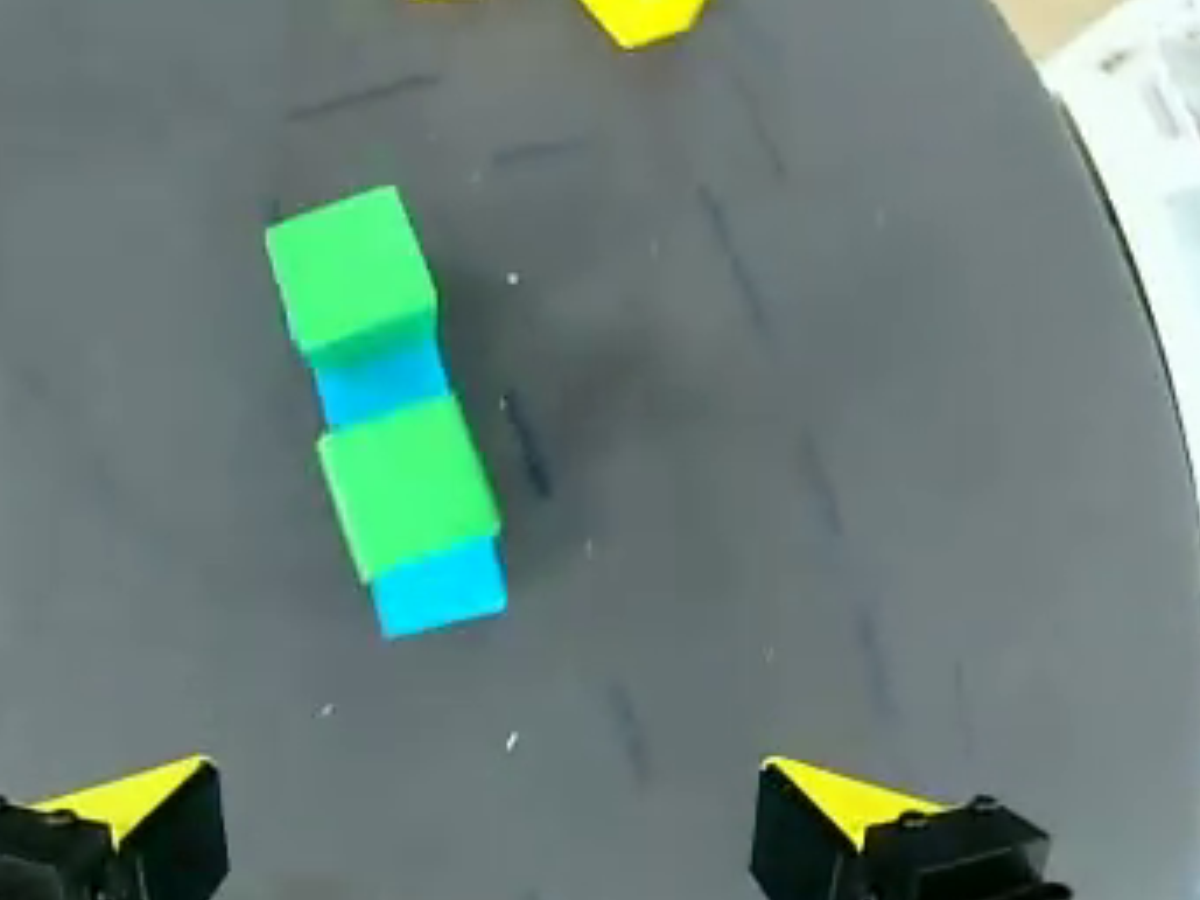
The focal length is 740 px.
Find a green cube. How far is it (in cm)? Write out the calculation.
Position in the image: (404, 474)
Edge pixels: (338, 511), (477, 461)
Size in pixels = sqrt((477 - 338)**2 + (511 - 461)**2) = 148 px
True size ~ 2.9 cm
Depth = focal length * true size / size in pixels = 740 * 2.9 / 148 = 14.5 cm
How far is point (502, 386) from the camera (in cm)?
20.6
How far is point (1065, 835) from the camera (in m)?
0.22
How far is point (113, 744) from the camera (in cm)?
19.1
